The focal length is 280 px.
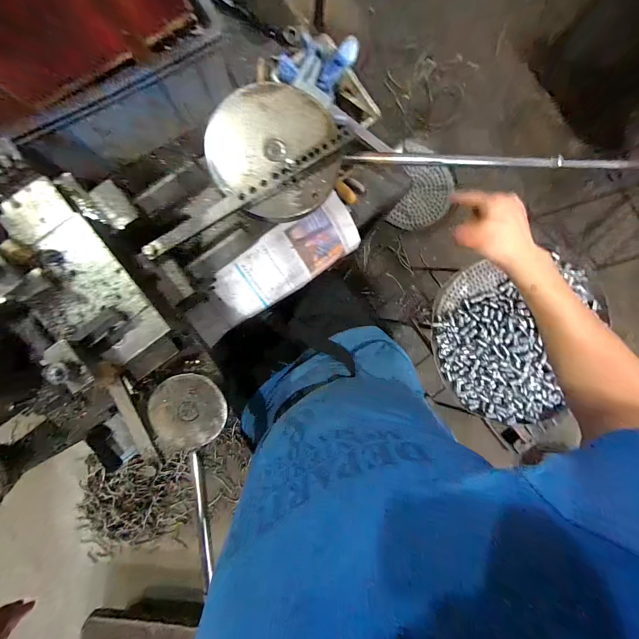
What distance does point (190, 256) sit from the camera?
40.5cm

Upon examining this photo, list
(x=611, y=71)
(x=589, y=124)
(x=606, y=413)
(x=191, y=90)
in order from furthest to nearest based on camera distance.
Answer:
(x=589, y=124) → (x=611, y=71) → (x=191, y=90) → (x=606, y=413)

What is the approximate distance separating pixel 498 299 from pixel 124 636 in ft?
5.76

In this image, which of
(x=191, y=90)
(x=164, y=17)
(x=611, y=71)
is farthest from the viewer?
(x=611, y=71)

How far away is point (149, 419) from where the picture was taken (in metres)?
0.37

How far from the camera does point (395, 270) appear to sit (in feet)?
4.22

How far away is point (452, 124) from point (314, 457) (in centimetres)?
163.0

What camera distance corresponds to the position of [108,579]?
1.26 metres

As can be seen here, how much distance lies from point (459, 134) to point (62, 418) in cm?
179.8

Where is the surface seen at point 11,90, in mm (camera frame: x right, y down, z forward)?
(-398, -296, 360)

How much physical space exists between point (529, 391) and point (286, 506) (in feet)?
1.85

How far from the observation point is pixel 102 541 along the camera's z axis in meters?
1.21

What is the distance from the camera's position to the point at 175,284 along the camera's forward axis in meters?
0.39

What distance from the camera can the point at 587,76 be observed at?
1265 millimetres

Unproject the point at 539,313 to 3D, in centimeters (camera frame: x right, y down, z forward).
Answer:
(25.9, -0.7, 32.8)

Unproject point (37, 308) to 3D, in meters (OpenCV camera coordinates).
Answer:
(-0.329, -0.013, 0.325)

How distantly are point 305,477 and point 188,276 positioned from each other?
0.31m

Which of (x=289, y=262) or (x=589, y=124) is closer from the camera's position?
(x=289, y=262)

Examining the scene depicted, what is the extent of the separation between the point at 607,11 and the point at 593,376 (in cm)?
175.4

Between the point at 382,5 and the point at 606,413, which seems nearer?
the point at 606,413

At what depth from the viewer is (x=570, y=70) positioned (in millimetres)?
1291

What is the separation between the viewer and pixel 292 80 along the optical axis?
0.47 metres

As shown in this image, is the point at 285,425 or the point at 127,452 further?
the point at 127,452
